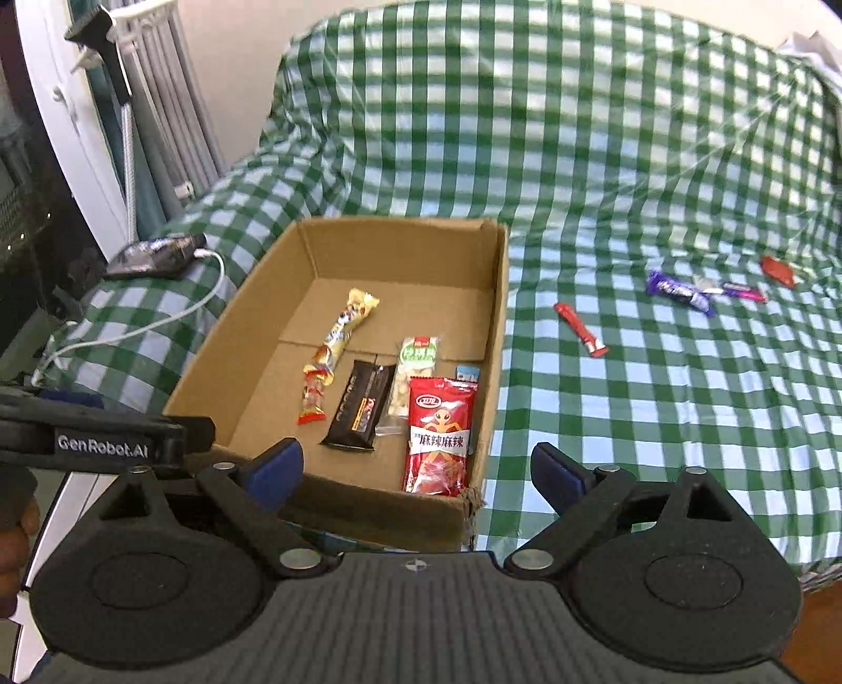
**Question:** Distance from the red snack pack at [440, 437] to the long yellow-white stick at [342, 332], in cm?
**Answer:** 17.4

**Question:** how wide would u say the dark brown bar at [361, 405] is
Report lengths in cm.
**Answer:** 4.5

**Question:** What's farther from the viewpoint: the open cardboard box at [500, 316] or the phone at [156, 258]?
**Answer:** phone

